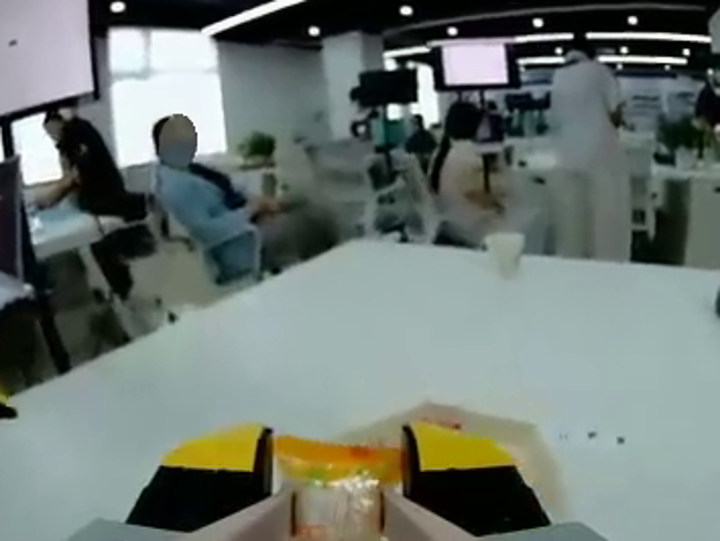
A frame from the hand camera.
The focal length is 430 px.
From where this photo was taken, how far away is pixel (444, 236), in metres?
2.29 metres
Could you figure out which of pixel (568, 135) and pixel (444, 78) is farther away?
pixel (444, 78)
How much farther from the viewer is pixel (529, 82) than pixel (289, 204), in metres?
3.04 metres
